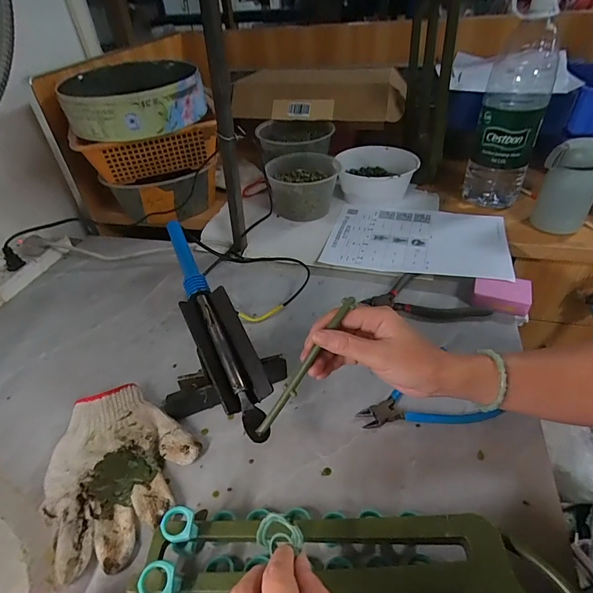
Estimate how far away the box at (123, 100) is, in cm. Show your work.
Endpoints: (62, 110), (204, 88)
Actual size ≈ 27.9 cm
Apparent size = sqrt((204 - 62)^2 + (110 - 88)^2) = 144 px
Focal length ≈ 380 px
Distance from the camera = focal length * actual size / apparent size = 380 * 27.9 / 144 = 73.6 cm
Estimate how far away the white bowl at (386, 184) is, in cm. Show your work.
Endpoints: (336, 160), (420, 160)
Actual size ≈ 17.5 cm
Apparent size = 420 - 336 = 84 px
Distance from the camera = focal length * actual size / apparent size = 380 * 17.5 / 84 = 79.2 cm
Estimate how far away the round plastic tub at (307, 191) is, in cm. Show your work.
Endpoints: (264, 168), (341, 168)
Actual size ≈ 15.5 cm
Apparent size = 341 - 264 = 77 px
Distance from the camera = focal length * actual size / apparent size = 380 * 15.5 / 77 = 76.5 cm
